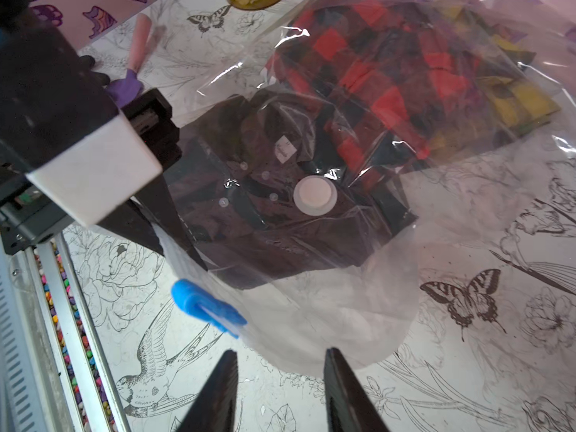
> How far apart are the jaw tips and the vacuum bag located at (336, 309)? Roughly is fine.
~238 millimetres
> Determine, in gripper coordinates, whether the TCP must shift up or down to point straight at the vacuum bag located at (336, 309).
down
